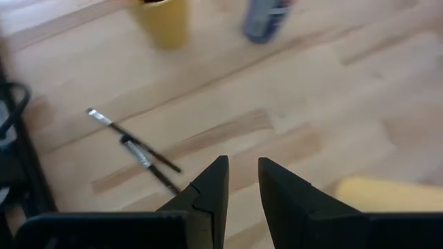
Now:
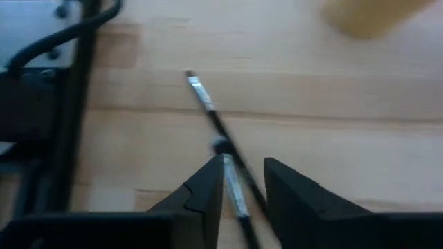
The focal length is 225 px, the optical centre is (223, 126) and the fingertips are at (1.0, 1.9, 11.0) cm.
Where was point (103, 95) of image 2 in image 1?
[44, 145]
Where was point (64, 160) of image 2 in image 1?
[41, 188]
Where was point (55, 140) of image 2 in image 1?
[30, 180]
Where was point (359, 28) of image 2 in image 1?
[171, 45]
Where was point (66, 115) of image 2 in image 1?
[28, 164]
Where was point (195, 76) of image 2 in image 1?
[93, 109]
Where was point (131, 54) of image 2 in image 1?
[49, 115]
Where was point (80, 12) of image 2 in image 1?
[7, 111]
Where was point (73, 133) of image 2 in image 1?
[37, 172]
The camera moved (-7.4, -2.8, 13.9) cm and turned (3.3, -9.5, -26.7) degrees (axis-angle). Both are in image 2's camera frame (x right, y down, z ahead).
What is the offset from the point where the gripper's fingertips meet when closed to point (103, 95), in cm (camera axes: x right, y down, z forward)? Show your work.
Match in image 1: (44, 145)
Lens distortion: small
Without the rotation = (44, 145) rotated by (-3.3, 9.5, 26.7) degrees = (104, 89)
Shift in y = 89 − 95 = -6 px, too small to triangulate
Depth by eye ≈ 16.7 cm
Right of the camera = (x − centre x) × depth ÷ focal length = (103 − 223) × 16.7 ÷ 225 = -8.9 cm
Down from the camera = (y − centre y) × depth ÷ focal length = (95 − 126) × 16.7 ÷ 225 = -2.3 cm
From the fingertips = (right, down, depth) − fingertips = (-8.9, -2.3, 16.7) − (1.0, 1.9, 11.0) = (-9.9, -4.2, 5.7) cm
Would closing now pinch that exact spot? no
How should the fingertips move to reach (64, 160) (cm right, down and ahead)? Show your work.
Match in image 1: (41, 188)
Lens distortion: small
Without the rotation = (41, 188) rotated by (-3.3, 9.5, 26.7) degrees = (84, 122)
Shift in y = 122 − 160 = -38 px
Pixels from centre = 122 − 126 = -4 px
Depth = (focal length × move down − pixels from centre × move ahead) ÷ shift = (225 × (-2.8) − (-4) × 13.9) ÷ (-38) = (-630 − (-55.6)) ÷ (-38) = -574.4 ÷ (-38) = 15.1 cm
Right of the camera = (x − centre x) × depth ÷ focal length = (64 − 223) × 15.1 ÷ 225 = -10.7 cm
Down from the camera = (y − centre y) × depth ÷ focal length = (160 − 126) × 15.1 ÷ 225 = 2.3 cm
From the fingertips = (right, down, depth) − fingertips = (-10.7, 2.3, 15.1) − (1.0, 1.9, 11.0) = (-11.7, 0.4, 4.1) cm
Would closing now pinch that exact spot? no
